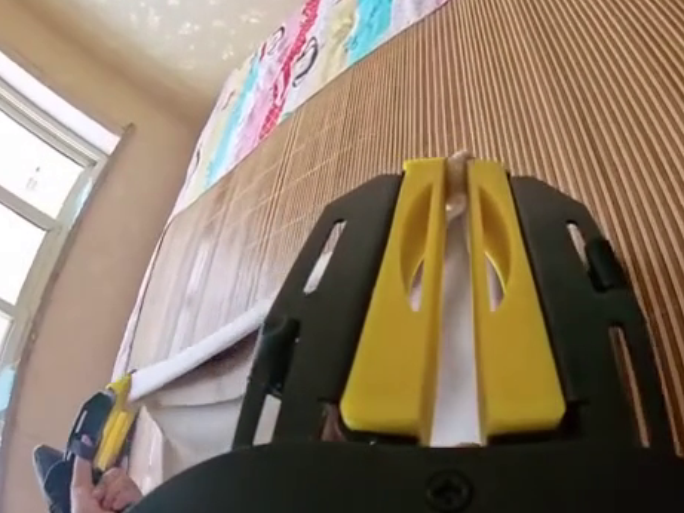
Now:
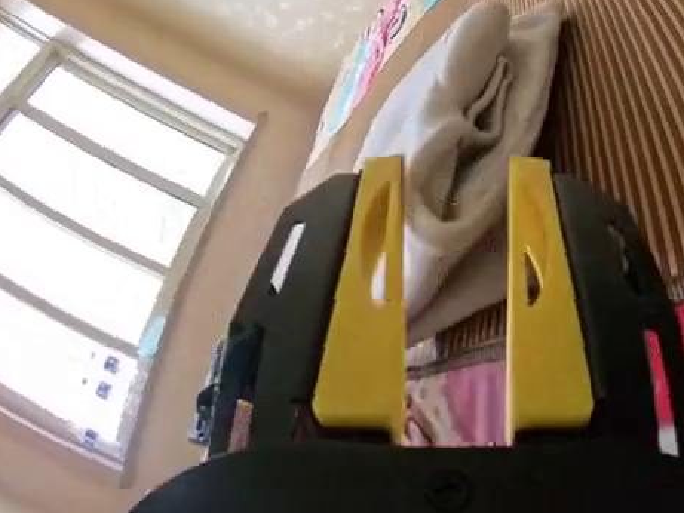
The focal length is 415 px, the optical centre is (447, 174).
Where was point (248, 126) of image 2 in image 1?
[112, 139]
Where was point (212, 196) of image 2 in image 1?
[66, 221]
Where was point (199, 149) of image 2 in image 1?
[55, 159]
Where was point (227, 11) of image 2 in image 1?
[106, 0]
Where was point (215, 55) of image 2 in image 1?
[85, 49]
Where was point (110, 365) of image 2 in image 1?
out of view
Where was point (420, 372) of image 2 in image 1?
out of view
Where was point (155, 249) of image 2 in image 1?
out of view
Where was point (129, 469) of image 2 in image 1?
out of view
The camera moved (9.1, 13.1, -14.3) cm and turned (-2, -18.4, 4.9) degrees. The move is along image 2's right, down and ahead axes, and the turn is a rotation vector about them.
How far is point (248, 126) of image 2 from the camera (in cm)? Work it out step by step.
Same point in image 1: (112, 139)
Lens distortion: too large to triangulate
Estimated depth ~ 186.4 cm
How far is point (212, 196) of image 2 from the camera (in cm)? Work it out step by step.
Same point in image 1: (66, 221)
Lens distortion: too large to triangulate
Estimated depth ~ 165.2 cm
